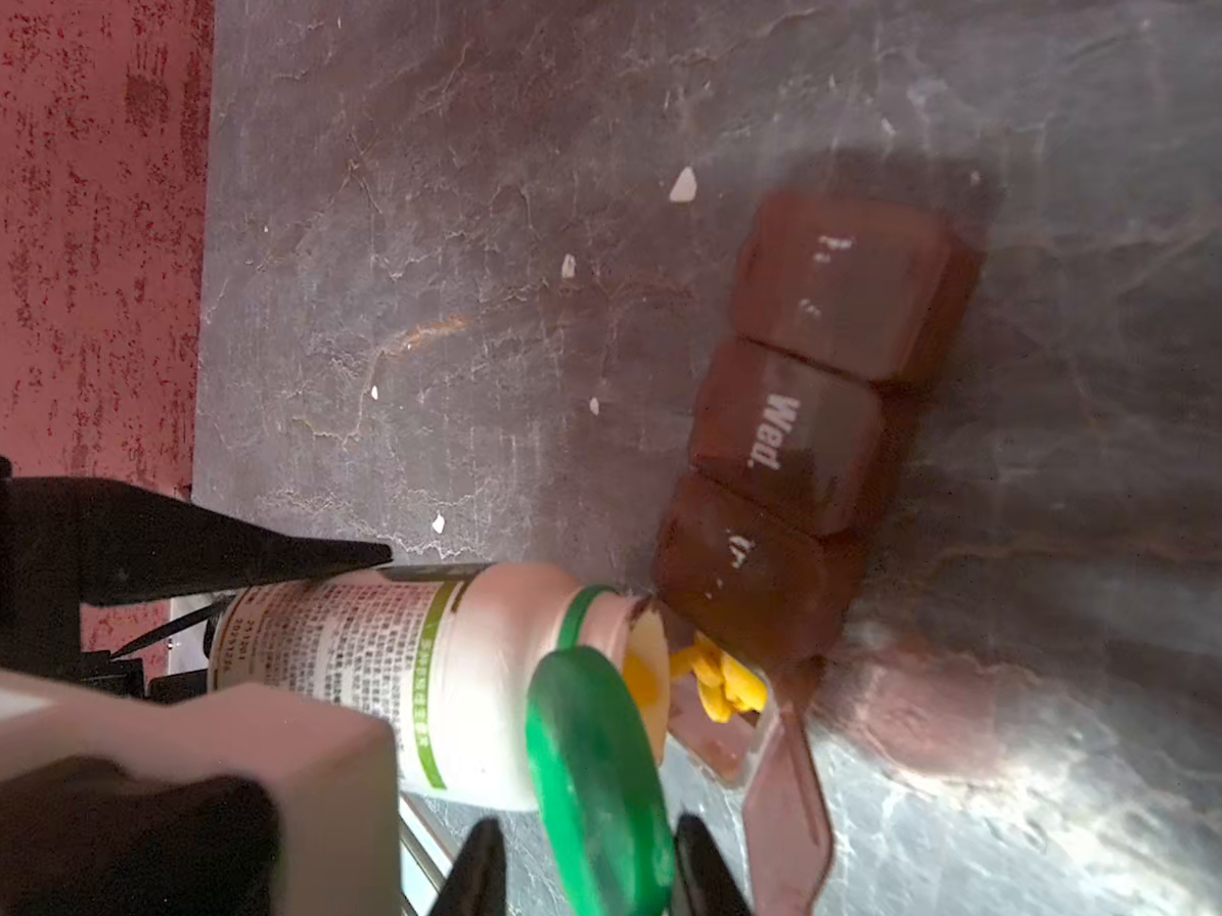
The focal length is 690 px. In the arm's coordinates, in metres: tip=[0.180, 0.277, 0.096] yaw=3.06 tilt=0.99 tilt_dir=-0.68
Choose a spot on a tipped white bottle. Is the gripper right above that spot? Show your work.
Tipped white bottle: pixel (350, 658)
Going straight down, the gripper lands at: (568, 863)
Gap right in the picture ~ -0.071 m
Gap up in the picture ~ 0.014 m
Picture right, in the arm's axes = (cos(yaw), sin(yaw)) = (cos(3.06), sin(3.06)) = (-0.997, 0.082)
Picture up, in the arm's axes = (-sin(yaw), cos(yaw)) = (-0.082, -0.997)
Move = gap right * picture right + gap up * picture up = -0.071 * (-0.997, 0.082) + 0.014 * (-0.082, -0.997) = (0.070, -0.020) m
Goal = tip + move = (0.180, 0.277) + (0.070, -0.020) = (0.250, 0.257) m
Length of the move = sqrt(0.070**2 + (-0.020)**2) = 0.073 m
Lined up (within 0.02 m)? 0.073 >= 0.02, so no
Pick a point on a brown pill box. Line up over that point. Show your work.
Brown pill box: pixel (795, 445)
Going straight down, the gripper lands at: (568, 863)
Gap right in the picture ~ -0.003 m
Gap up in the picture ~ 0.056 m
Picture right, in the arm's axes = (cos(yaw), sin(yaw)) = (cos(3.06), sin(3.06)) = (-0.997, 0.082)
Picture up, in the arm's axes = (-sin(yaw), cos(yaw)) = (-0.082, -0.997)
Move = gap right * picture right + gap up * picture up = -0.003 * (-0.997, 0.082) + 0.056 * (-0.082, -0.997) = (-0.002, -0.056) m
Goal = tip + move = (0.180, 0.277) + (-0.002, -0.056) = (0.178, 0.221) m
Length of the move = sqrt((-0.002)**2 + (-0.056)**2) = 0.056 m
Lined up before the move (within 0.02 m)? 0.056 >= 0.02, so no
